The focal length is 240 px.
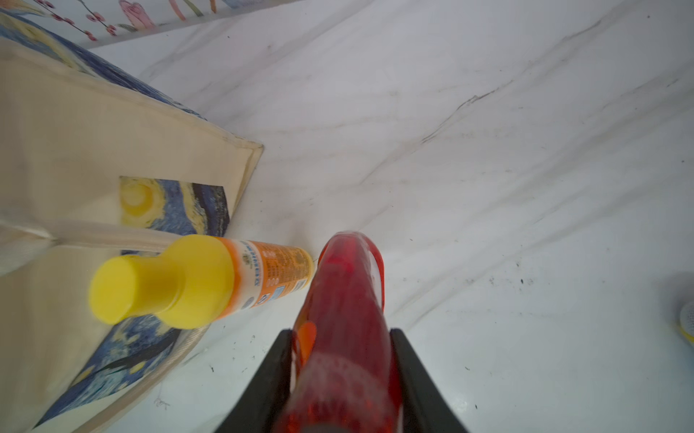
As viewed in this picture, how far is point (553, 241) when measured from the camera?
284mm

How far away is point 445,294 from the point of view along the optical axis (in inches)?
11.67

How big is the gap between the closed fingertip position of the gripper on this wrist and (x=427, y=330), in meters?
0.242

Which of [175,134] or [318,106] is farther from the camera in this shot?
[318,106]

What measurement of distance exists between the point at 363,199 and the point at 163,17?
1.754 ft

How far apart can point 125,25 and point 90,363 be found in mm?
605

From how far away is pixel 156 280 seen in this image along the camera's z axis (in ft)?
0.385

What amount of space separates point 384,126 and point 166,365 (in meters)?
0.418

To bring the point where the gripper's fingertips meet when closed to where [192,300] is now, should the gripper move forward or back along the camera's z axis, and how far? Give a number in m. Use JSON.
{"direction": "forward", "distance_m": 0.038}

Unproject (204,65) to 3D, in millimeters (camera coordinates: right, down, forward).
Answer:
(-242, -238, 436)

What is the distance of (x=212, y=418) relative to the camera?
327 mm

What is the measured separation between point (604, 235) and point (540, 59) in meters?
0.222

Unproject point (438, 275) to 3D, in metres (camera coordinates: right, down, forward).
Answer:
(0.125, 0.078, 0.301)

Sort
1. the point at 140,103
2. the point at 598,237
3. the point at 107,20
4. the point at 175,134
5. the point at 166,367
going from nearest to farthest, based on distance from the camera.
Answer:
the point at 140,103 < the point at 175,134 < the point at 598,237 < the point at 166,367 < the point at 107,20

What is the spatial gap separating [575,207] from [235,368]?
47.0 cm

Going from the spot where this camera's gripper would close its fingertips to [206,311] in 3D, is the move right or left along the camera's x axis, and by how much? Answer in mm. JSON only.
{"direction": "left", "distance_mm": 77}

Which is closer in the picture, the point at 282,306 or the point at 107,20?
the point at 282,306

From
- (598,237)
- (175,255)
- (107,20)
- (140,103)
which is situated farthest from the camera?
(107,20)

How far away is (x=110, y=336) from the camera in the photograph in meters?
0.200

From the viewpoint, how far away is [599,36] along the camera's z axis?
313mm

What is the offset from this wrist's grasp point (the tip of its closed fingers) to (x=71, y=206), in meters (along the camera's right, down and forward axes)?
(-0.167, -0.051, 0.056)

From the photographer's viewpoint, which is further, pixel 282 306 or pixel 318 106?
pixel 318 106

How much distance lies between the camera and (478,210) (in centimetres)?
30.6

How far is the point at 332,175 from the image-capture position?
1.155 ft

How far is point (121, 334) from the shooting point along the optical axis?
0.700 ft

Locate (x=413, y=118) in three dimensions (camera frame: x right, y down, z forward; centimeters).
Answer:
(10.6, -11.7, 34.3)

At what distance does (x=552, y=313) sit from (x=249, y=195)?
16.18 inches
